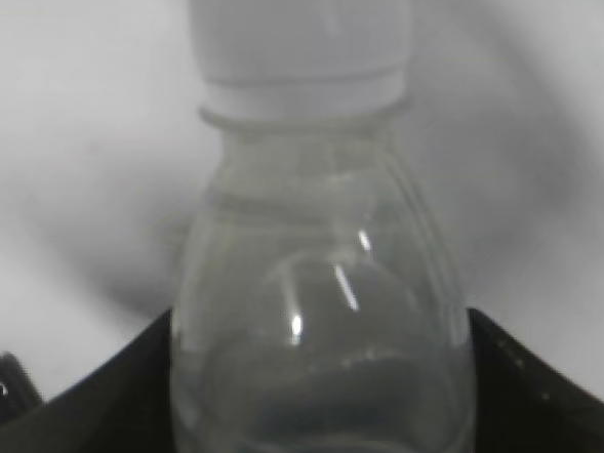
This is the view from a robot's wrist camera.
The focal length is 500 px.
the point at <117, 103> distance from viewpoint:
4.2 inches
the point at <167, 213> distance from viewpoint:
4.7 inches
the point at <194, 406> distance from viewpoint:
4.5 inches
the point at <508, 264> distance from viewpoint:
5.0 inches
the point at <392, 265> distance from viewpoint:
5.1 inches
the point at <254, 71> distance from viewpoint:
4.1 inches
